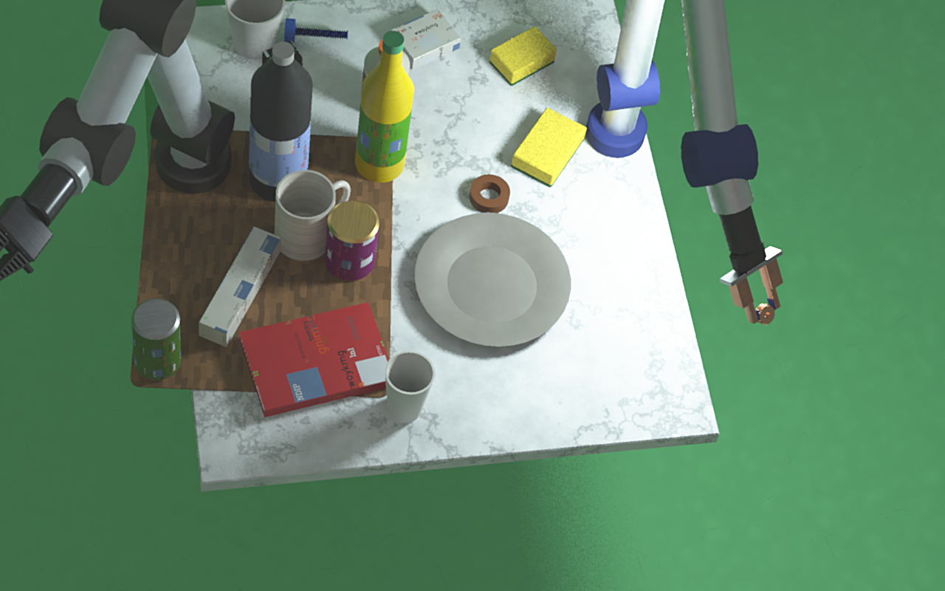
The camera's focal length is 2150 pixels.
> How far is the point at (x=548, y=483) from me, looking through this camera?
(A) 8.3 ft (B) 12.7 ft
(B)
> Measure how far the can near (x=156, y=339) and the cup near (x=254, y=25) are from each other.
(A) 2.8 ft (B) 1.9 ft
(B)
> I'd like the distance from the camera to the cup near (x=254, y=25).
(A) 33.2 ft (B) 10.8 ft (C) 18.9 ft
(B)
